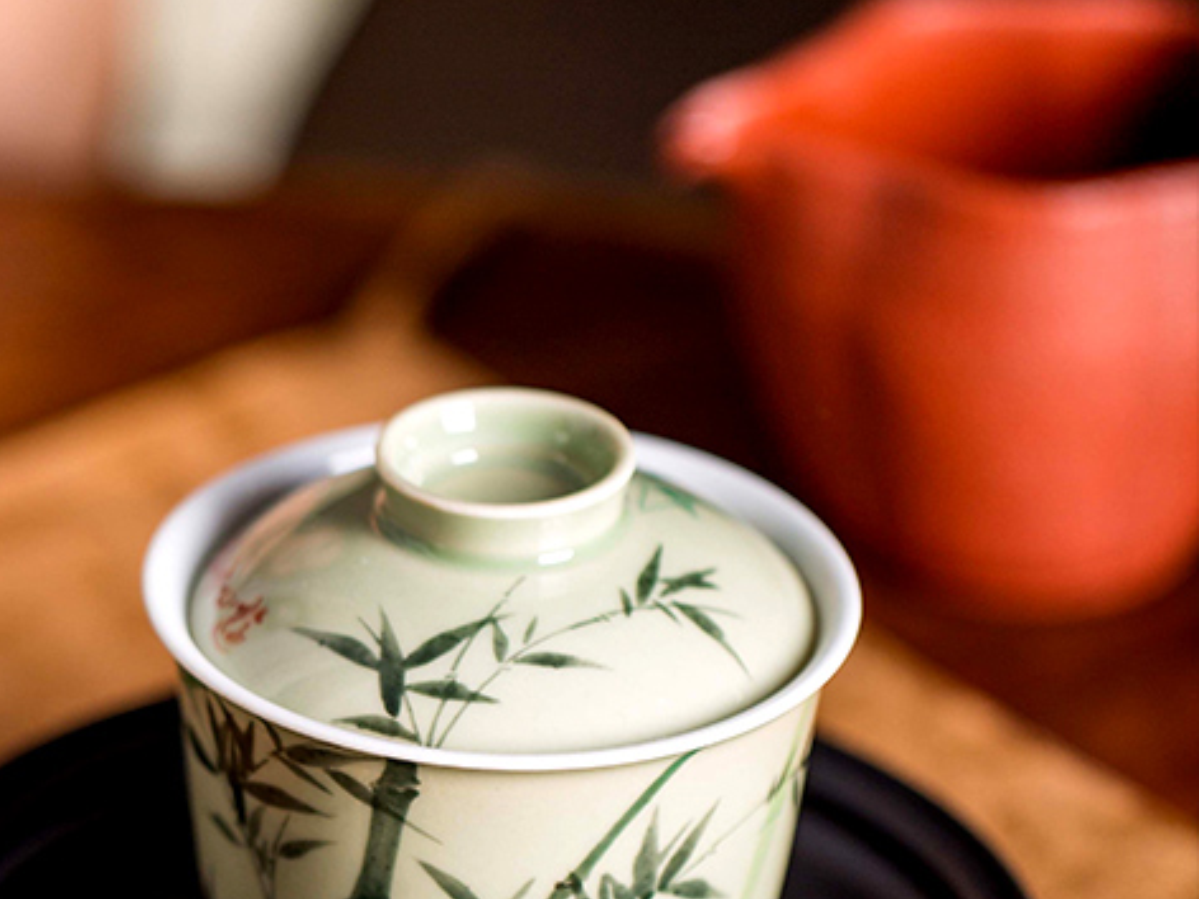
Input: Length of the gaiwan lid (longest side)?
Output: 8.0 cm.
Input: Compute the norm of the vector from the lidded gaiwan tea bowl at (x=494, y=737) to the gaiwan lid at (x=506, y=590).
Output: 2.2 cm.
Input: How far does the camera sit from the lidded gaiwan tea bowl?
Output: 52.4 cm.
